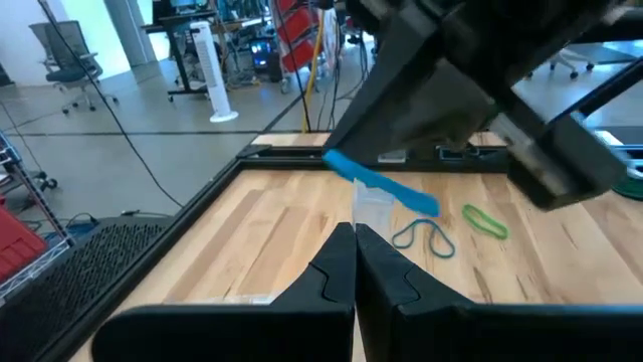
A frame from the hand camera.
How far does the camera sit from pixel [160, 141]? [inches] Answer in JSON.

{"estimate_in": 122.3}

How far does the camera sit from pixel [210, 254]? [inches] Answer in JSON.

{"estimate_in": 18.2}

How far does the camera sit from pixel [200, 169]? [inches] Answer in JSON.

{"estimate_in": 97.6}

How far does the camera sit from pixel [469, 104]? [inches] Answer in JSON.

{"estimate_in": 5.9}

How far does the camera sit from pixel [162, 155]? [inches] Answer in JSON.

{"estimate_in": 110.2}

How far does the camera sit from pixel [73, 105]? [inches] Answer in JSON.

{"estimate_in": 174.4}

